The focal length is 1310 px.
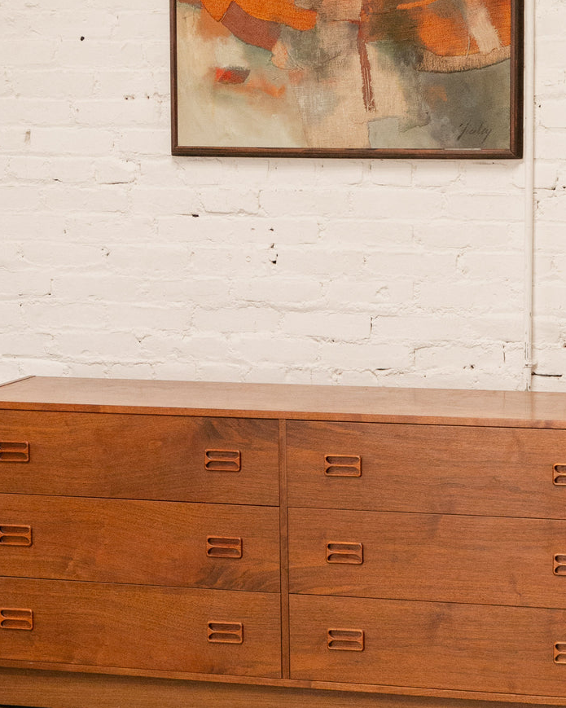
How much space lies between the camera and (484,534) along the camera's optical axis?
2945 mm

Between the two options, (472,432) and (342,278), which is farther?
(342,278)

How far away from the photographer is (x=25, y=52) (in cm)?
371

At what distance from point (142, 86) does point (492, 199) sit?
1.02 meters

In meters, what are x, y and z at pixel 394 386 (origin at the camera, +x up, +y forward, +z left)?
(-0.09, 3.52, -0.30)

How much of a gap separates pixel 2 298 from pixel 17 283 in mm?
65

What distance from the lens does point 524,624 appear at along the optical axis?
2926mm

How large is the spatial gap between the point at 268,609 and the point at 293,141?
49.2 inches

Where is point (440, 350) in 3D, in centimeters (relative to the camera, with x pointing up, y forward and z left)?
(1, 349, -42)

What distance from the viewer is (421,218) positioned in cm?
348

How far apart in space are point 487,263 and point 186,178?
86 centimetres

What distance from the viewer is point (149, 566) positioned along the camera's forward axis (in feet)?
10.4

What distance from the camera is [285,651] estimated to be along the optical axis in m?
3.09

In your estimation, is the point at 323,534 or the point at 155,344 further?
the point at 155,344

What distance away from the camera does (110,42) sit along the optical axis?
3.64m

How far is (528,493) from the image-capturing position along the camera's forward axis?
9.56 feet

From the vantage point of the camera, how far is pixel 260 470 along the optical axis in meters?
3.08

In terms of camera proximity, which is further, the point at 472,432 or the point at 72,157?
the point at 72,157

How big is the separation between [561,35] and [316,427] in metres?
1.21

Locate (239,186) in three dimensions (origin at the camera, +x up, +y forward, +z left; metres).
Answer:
(0.46, 3.59, 0.12)

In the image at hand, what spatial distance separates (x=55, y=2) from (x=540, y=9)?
135 centimetres
